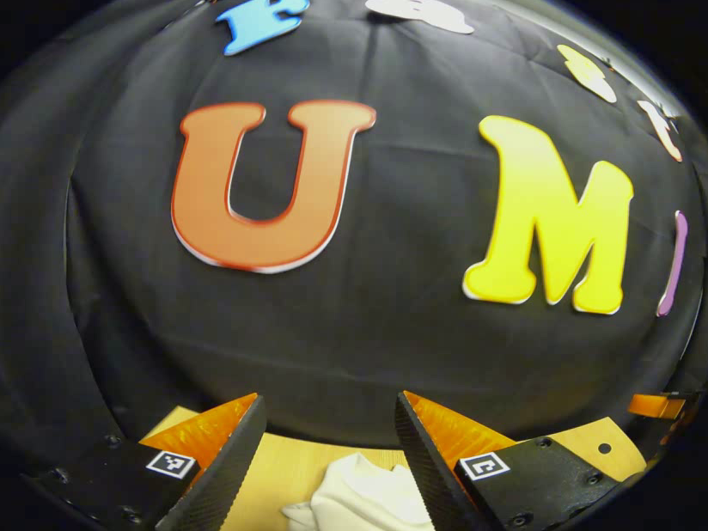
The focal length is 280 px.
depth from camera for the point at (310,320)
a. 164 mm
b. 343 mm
b
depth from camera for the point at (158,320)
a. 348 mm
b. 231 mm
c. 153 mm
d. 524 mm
a
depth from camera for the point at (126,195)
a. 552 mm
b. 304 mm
b
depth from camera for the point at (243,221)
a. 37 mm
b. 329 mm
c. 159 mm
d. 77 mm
b
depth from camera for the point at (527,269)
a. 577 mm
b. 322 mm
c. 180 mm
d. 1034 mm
b
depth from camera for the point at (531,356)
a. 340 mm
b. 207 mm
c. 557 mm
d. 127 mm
a
